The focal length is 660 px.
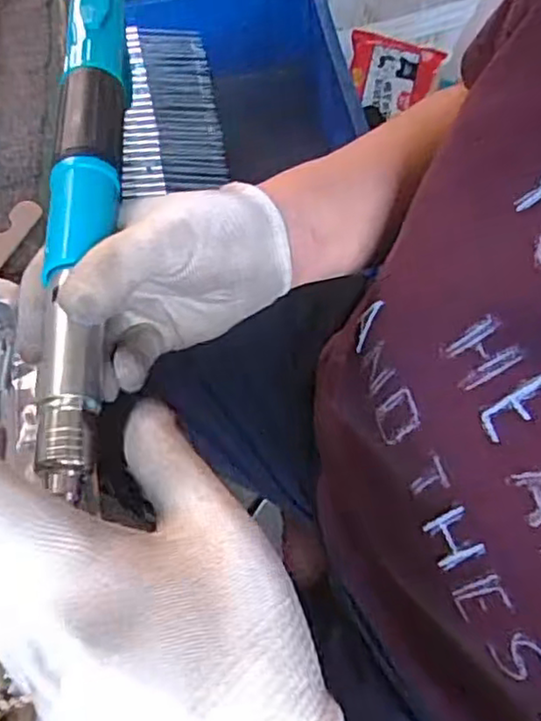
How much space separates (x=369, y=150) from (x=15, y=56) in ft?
0.991

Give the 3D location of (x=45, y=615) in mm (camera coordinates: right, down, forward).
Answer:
(-67, 73, 195)

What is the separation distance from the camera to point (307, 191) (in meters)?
0.340

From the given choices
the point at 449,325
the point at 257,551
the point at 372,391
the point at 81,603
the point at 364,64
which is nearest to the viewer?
the point at 81,603

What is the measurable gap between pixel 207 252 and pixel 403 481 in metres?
0.137

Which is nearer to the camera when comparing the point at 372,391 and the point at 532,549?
the point at 532,549

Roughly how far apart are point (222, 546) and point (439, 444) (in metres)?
0.122

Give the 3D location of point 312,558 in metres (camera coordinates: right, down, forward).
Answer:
(0.030, 0.164, 0.598)

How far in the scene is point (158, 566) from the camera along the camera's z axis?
203mm

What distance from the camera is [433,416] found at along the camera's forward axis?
300mm

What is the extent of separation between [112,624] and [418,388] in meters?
0.169

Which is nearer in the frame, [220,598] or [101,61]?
[220,598]

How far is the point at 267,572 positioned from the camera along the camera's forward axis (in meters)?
0.213

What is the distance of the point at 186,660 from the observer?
19.4 centimetres

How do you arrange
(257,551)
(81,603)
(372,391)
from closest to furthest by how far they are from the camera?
(81,603), (257,551), (372,391)

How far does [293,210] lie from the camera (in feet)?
1.077

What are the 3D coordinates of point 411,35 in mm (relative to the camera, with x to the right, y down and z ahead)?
(207, -494, 991)

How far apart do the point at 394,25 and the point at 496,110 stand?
0.811m

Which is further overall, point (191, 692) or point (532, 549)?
point (532, 549)

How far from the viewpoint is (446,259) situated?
299 mm

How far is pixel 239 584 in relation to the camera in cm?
20.7

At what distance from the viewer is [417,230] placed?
0.318m

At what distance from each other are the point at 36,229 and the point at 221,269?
0.618 ft
